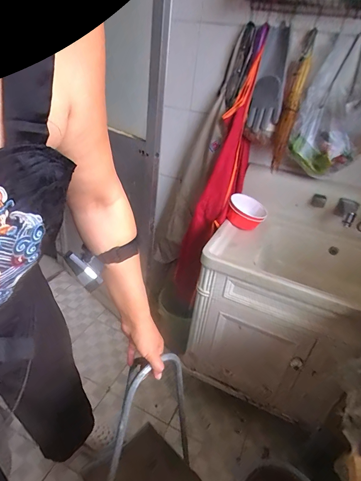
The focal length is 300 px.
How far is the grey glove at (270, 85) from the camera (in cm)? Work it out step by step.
Endpoints: (283, 25), (259, 132)
Actual size ~ 37.9 cm
Apparent size = sqrt((283 - 259)**2 + (132 - 25)**2) = 110 px
Distance = focal length * actual size / apparent size = 300 * 37.9 / 110 = 103.4 cm
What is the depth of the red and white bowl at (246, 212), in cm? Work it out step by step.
Endpoints: (226, 215), (266, 215)
Actual size ~ 14.9 cm
Apparent size = 266 - 226 = 40 px
Distance = focal length * actual size / apparent size = 300 * 14.9 / 40 = 111.8 cm
